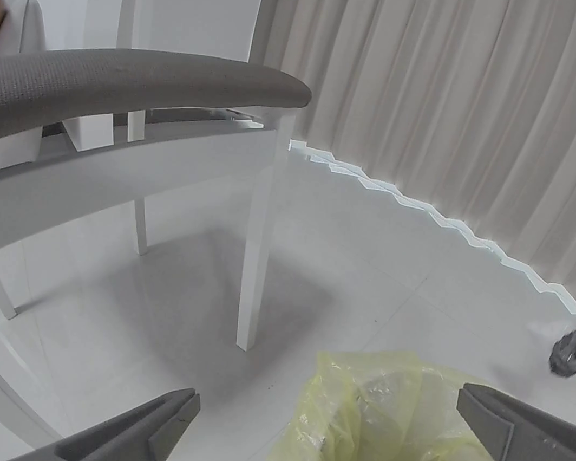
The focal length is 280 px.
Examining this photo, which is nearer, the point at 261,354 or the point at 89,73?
the point at 89,73

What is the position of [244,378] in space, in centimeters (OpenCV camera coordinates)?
(-7.9, 25.1, 44.3)

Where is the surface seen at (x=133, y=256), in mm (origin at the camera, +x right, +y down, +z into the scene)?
(-380, 58, 650)

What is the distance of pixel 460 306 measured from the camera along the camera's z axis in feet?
2.345

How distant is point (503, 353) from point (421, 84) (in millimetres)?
1219

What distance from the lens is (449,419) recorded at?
0.759 feet

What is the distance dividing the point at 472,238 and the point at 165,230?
1263 millimetres

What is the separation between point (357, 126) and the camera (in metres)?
1.485

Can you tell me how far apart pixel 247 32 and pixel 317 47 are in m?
0.628

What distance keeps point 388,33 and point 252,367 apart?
1573 millimetres

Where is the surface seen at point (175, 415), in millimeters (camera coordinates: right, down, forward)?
(-37, 57, 76)

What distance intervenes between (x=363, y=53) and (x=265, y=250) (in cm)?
145.1

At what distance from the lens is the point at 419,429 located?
234 mm

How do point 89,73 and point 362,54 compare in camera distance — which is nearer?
point 89,73

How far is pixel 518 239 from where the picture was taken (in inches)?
39.17

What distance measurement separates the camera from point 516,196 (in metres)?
0.996

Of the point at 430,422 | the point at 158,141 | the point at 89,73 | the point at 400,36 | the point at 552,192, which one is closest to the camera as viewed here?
the point at 89,73

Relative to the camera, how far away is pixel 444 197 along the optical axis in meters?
1.243

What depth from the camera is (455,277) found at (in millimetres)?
849

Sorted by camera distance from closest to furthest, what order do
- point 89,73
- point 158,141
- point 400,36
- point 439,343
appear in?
point 89,73 < point 158,141 < point 439,343 < point 400,36

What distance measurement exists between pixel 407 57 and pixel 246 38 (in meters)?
1.172

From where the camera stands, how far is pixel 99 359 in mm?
410

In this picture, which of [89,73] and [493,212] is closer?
[89,73]
